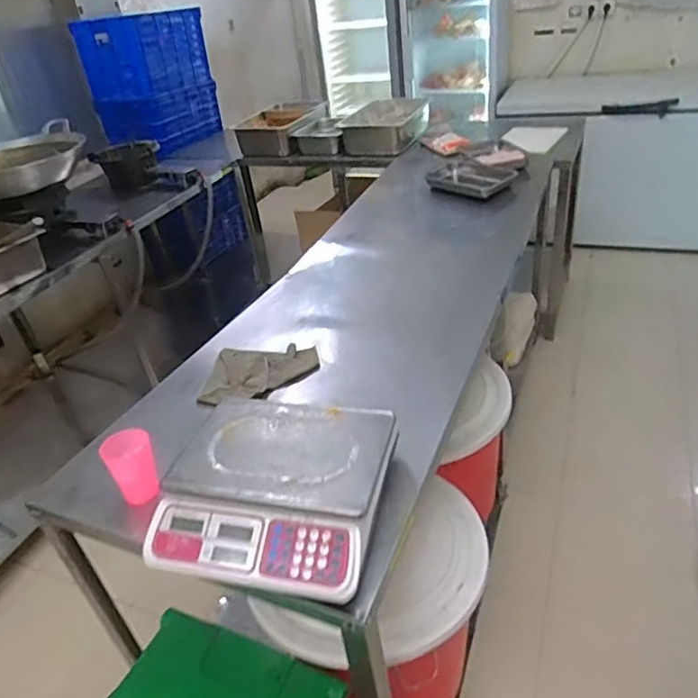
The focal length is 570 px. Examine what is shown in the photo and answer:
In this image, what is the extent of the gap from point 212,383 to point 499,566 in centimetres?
106.6

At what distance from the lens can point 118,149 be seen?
2.610 metres

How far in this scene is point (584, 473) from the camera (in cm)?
186.0

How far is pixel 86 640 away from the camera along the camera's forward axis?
208.3 cm

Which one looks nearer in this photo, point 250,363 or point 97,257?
point 250,363

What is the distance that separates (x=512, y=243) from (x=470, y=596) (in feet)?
4.811

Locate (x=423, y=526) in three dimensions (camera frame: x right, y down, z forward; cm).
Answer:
(16.6, 39.4, 126.1)

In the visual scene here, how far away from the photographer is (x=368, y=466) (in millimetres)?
867

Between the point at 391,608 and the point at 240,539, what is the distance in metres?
0.451

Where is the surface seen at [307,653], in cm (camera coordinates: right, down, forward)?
(-7.6, 55.4, 103.3)

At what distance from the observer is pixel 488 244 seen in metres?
2.171

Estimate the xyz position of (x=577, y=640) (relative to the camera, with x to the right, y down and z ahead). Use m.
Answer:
(0.631, 0.805, 1.573)

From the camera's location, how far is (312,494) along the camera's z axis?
0.825 m

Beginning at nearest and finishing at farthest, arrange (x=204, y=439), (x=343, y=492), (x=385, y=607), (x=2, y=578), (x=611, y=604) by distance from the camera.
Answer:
(x=343, y=492) < (x=204, y=439) < (x=385, y=607) < (x=611, y=604) < (x=2, y=578)

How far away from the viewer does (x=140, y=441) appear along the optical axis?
966 millimetres

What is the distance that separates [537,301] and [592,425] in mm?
713

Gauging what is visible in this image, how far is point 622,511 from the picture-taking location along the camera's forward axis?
68.94 inches

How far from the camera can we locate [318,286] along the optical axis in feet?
5.445

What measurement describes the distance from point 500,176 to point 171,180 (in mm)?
1386

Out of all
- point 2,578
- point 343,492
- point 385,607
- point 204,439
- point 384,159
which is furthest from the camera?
point 384,159

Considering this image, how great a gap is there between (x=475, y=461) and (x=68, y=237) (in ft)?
5.719

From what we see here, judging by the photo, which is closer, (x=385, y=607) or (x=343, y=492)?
(x=343, y=492)

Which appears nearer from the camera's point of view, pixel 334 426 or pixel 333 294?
pixel 334 426
